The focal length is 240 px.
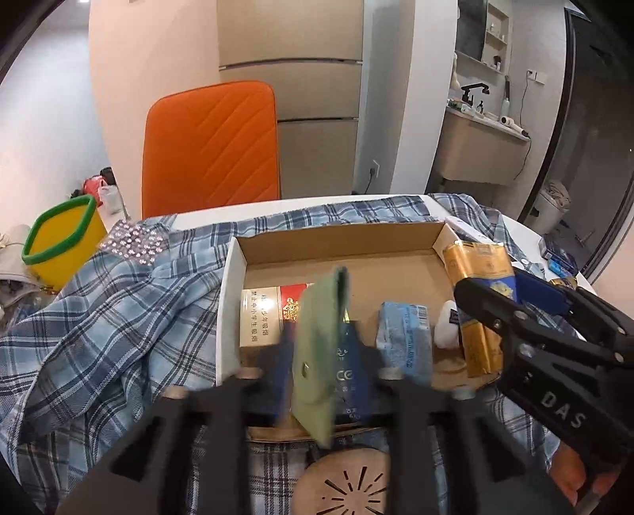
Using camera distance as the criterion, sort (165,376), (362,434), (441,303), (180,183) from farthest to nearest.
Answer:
(180,183), (441,303), (165,376), (362,434)

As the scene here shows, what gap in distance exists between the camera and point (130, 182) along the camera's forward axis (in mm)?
1210

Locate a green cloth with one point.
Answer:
(321, 349)

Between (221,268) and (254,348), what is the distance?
116 mm

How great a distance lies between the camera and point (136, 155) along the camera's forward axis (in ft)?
3.62

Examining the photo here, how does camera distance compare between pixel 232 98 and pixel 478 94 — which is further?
pixel 478 94

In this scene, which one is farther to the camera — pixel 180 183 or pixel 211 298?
pixel 180 183

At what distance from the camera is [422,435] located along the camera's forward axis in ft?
0.16

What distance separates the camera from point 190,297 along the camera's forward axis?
0.727 feet

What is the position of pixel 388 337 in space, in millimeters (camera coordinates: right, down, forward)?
(58, 58, 183)

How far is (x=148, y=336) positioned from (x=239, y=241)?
12.9 cm

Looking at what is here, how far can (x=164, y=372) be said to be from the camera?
0.17 m

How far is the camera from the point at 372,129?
124.0cm

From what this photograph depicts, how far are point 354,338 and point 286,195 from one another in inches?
39.37

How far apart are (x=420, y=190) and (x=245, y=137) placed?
1.10 meters

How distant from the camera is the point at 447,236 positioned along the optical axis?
0.835 ft

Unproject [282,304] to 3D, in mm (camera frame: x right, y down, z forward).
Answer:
(-27, 32, 196)

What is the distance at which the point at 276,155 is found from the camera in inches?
17.12
